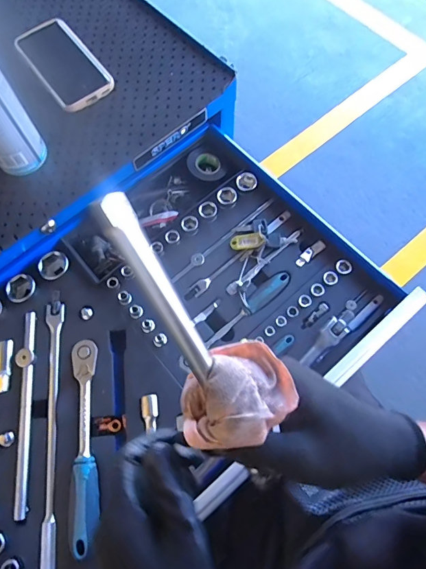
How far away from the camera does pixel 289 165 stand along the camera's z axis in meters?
1.584

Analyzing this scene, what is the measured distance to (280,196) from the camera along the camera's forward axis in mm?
583

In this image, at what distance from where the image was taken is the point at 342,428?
267 millimetres

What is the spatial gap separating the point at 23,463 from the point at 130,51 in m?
0.575

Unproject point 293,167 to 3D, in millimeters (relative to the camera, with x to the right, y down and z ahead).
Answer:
(317, -464, 1581)

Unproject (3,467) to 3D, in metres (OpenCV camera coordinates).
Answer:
(-0.250, 0.219, 0.462)

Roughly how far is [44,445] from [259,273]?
350mm

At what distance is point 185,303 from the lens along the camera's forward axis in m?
0.537

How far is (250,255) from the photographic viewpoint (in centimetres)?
55.0

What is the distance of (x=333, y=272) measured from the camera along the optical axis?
1.750ft

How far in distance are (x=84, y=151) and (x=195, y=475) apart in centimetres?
42.3

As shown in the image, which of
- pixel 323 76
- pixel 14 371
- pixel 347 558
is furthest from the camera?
pixel 323 76

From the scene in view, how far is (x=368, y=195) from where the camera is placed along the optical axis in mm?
1546

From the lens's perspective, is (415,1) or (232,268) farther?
(415,1)

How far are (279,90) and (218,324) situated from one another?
1.502 meters

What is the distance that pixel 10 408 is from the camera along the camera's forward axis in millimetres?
491

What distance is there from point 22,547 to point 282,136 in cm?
172.0

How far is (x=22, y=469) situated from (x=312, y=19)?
1.898 m

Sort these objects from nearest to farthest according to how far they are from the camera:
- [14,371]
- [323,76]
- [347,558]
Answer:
[347,558], [14,371], [323,76]

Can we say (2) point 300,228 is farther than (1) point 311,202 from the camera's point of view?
No

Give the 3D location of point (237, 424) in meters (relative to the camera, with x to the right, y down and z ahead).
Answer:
(0.014, 0.084, 0.237)

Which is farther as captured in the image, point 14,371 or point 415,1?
point 415,1

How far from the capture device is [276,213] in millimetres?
580
